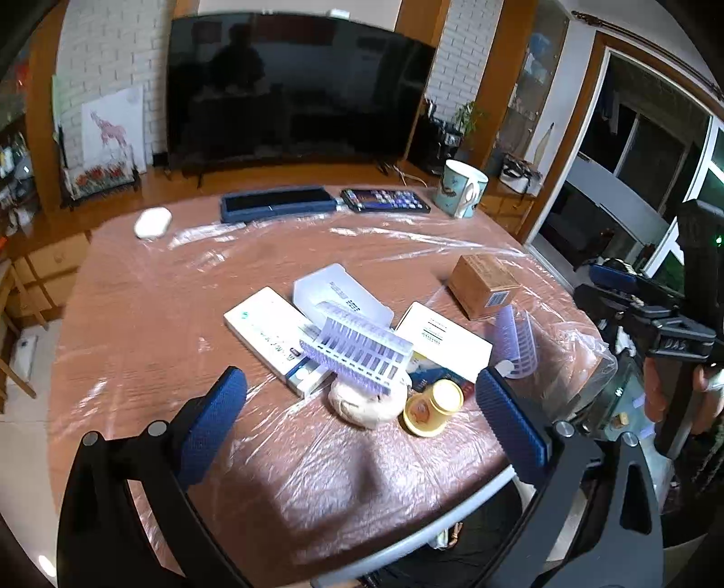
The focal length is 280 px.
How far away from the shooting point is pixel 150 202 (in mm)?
836

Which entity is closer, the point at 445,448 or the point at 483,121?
the point at 445,448

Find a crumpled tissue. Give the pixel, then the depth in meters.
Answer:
(363,405), 0.172 meters

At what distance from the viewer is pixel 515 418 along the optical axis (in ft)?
0.236

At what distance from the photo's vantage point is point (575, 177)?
2525 millimetres

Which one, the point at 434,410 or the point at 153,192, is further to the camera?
the point at 153,192

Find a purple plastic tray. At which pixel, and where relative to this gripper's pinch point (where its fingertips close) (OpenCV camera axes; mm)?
(357, 351), offset (-1, 0, 42)

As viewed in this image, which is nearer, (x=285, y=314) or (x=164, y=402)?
(x=164, y=402)

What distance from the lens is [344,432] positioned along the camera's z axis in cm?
17.9

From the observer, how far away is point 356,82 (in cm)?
100.1

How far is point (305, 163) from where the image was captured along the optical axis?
1267 mm

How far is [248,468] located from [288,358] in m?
0.086

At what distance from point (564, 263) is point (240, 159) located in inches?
115.79

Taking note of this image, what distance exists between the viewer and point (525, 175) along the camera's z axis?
1.760m

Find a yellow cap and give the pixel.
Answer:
[434, 406]

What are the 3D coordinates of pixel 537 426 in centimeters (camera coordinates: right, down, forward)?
(5.4, 3.9, 6.4)

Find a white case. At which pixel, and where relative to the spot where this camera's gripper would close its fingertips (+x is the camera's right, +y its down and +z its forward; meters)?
(153,221), offset (-0.262, -0.129, 0.143)

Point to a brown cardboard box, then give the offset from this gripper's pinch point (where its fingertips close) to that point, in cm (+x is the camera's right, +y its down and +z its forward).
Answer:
(486, 285), offset (12.7, -4.5, 12.8)

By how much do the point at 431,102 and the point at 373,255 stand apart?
166.8 centimetres

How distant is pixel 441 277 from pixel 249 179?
1.048m

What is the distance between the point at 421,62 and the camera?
990 millimetres

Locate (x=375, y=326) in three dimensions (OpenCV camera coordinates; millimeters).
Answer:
(11, 19, 174)
